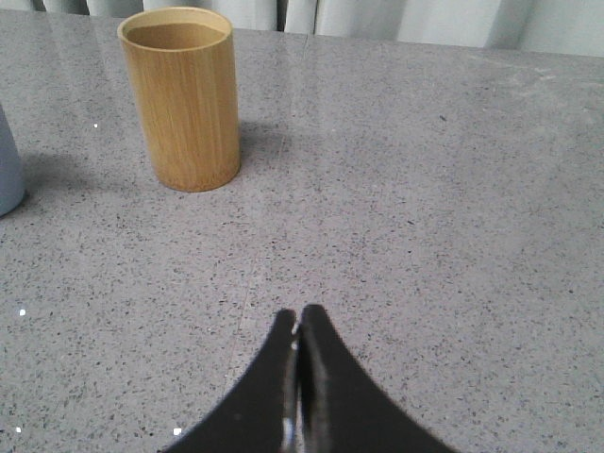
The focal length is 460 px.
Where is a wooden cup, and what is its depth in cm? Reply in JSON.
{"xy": [166, 58], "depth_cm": 30.4}
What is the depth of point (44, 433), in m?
0.26
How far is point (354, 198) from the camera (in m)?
0.41
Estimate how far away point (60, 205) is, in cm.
38.8
